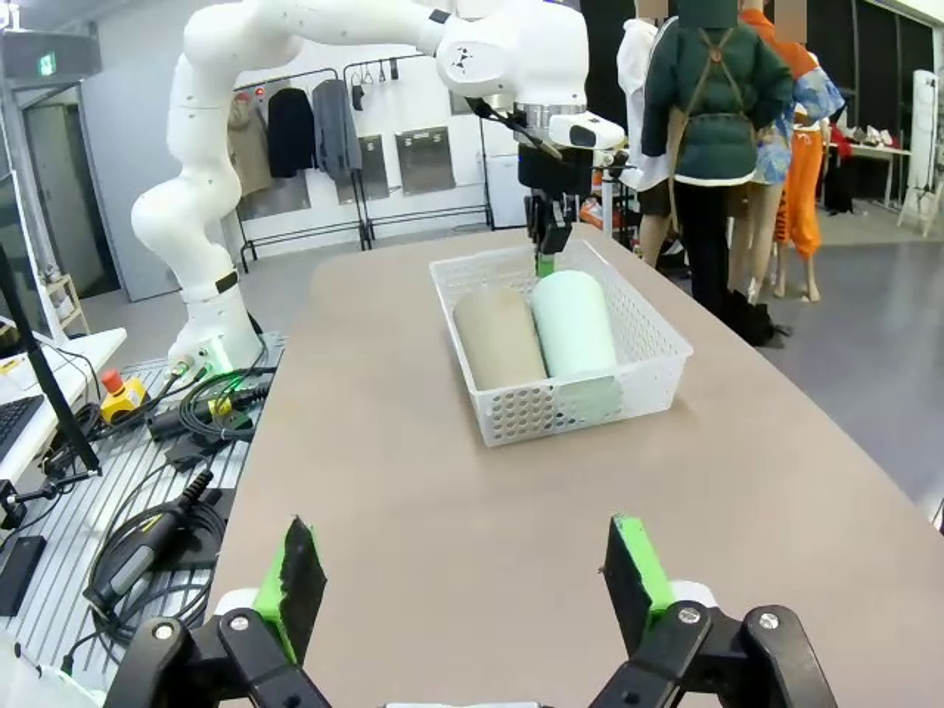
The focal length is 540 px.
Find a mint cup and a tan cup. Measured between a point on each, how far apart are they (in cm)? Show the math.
Mint cup: at (575, 332), depth ≈ 51.7 cm
Tan cup: at (500, 337), depth ≈ 51.1 cm
Offset in the image plane ≈ 7.4 cm
Depth offset = 51.7 - 51.1 = 0.6 cm
Total distance = √(offset in the image plane² + depth offset²) = √(7.4² + 0.6²) = 7.4 cm
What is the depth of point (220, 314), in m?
0.888
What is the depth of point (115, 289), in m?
4.087
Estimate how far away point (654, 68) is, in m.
1.614
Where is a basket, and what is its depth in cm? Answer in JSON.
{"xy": [575, 415], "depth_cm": 48.9}
